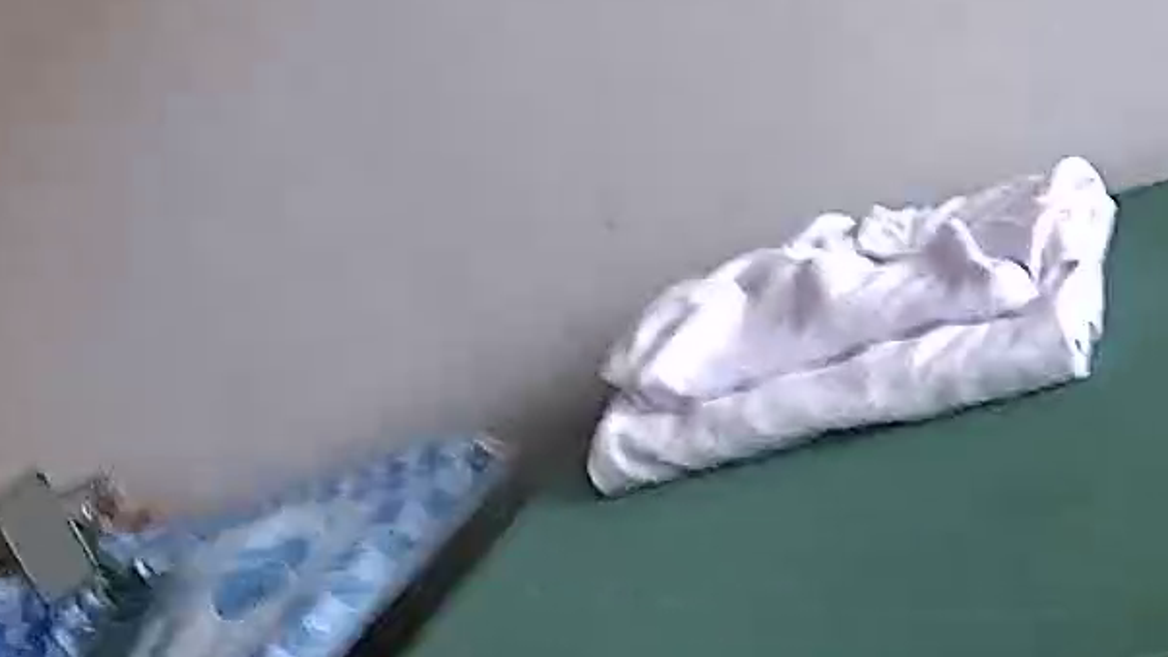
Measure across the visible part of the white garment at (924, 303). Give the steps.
Real size: about 24.6 cm
Opposite edges: (607, 382), (1105, 259)
Size in the image = sqrt((1105 - 607)^2 + (382 - 259)^2) = 513 px
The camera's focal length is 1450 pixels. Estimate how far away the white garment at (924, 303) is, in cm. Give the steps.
Depth = focal length * real size / size in the image = 1450 * 24.6 / 513 = 69.5 cm
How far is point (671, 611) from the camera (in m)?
0.57
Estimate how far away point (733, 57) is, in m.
0.77
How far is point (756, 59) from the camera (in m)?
0.76
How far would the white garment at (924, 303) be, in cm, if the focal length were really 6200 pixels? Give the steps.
Depth = focal length * real size / size in the image = 6200 * 24.6 / 513 = 297.3 cm
